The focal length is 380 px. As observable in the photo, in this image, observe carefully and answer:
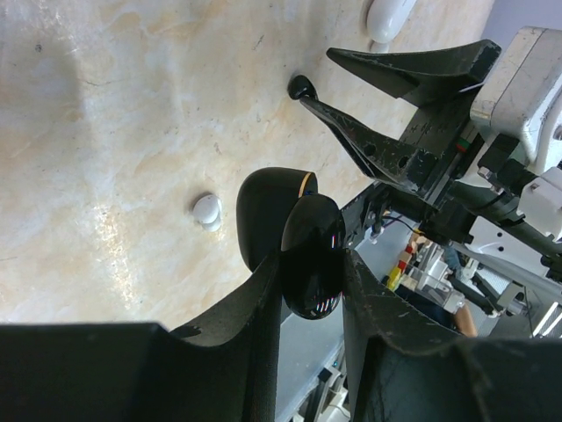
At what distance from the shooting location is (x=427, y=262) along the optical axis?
1456 millimetres

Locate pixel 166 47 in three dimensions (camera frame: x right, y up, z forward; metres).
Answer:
(-0.054, 0.078, 0.185)

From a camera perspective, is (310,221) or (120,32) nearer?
(310,221)

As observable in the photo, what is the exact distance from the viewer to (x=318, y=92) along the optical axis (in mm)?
311

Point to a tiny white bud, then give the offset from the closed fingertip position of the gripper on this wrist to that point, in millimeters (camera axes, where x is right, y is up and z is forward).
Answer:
[207, 211], offset (-60, 19, 105)

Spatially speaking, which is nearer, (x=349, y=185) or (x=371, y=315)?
(x=371, y=315)

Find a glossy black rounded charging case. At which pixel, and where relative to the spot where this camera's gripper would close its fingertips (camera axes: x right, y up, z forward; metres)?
[273,207], offset (-0.016, 0.021, -0.001)

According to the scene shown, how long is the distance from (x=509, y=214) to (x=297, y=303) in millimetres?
168

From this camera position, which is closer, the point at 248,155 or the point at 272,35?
the point at 272,35

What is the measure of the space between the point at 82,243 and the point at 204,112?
0.096 metres

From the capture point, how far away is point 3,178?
6.23 inches

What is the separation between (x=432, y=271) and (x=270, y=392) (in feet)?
4.990

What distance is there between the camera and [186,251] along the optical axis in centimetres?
27.3

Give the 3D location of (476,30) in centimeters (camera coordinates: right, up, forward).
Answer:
(32.6, 30.2, 60.3)

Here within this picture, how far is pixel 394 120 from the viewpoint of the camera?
0.489 m

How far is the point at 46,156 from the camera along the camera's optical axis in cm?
16.7

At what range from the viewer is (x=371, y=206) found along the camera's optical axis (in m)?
0.554

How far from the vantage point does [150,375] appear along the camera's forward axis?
34 millimetres

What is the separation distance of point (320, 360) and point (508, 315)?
0.682 metres
